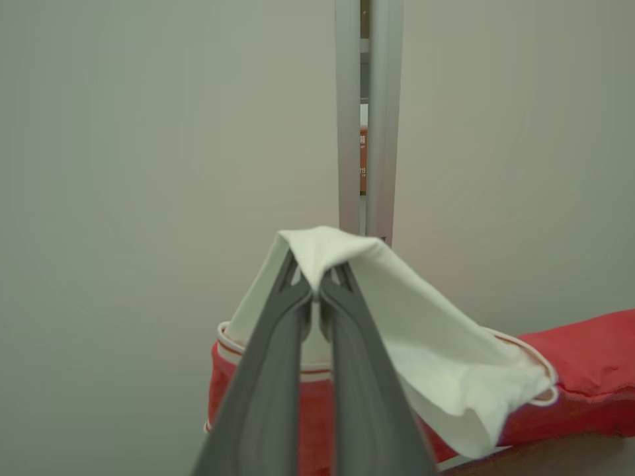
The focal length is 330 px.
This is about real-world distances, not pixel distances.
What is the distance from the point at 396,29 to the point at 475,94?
138mm

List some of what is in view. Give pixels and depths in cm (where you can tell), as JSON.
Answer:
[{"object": "garment", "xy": [622, 357]}, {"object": "grey metal post", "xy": [383, 119], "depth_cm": 39.6}]

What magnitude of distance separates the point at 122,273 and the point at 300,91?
12.02 inches

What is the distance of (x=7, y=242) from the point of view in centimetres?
33.9

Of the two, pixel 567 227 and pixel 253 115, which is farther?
pixel 567 227

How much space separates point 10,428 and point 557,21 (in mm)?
933

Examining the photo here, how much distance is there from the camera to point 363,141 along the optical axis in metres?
0.40

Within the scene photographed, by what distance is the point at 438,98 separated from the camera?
1.331 feet

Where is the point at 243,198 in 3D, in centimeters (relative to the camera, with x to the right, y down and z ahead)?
(-9.0, -4.8, 38.7)

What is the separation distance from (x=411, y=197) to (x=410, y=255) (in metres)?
0.09

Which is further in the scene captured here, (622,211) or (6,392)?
(622,211)

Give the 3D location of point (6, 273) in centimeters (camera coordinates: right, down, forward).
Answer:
(-36.3, 4.2, 35.0)

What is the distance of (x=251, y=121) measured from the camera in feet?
1.17

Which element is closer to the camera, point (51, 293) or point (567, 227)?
point (51, 293)

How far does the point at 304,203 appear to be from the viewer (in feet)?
1.34

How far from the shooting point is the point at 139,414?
1.514 ft

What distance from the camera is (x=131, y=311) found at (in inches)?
15.88

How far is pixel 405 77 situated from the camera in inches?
15.27
